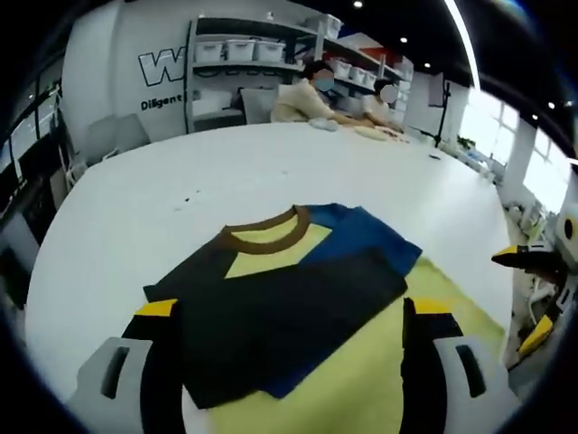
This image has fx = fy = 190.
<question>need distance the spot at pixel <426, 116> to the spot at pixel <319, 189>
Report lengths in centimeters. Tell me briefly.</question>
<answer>Roughly 492.1 centimetres.</answer>
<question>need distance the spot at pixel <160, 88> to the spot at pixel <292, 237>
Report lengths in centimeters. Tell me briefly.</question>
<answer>Roughly 248.6 centimetres.</answer>
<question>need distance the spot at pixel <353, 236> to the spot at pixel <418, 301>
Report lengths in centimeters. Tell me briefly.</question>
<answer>Roughly 19.6 centimetres.</answer>
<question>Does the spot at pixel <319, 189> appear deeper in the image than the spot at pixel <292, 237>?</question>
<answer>yes</answer>
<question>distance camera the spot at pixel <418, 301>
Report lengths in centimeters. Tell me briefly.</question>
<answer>Estimated at 7.9 centimetres.</answer>
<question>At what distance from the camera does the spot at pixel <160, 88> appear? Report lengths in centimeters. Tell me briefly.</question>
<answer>144.7 centimetres or so.</answer>
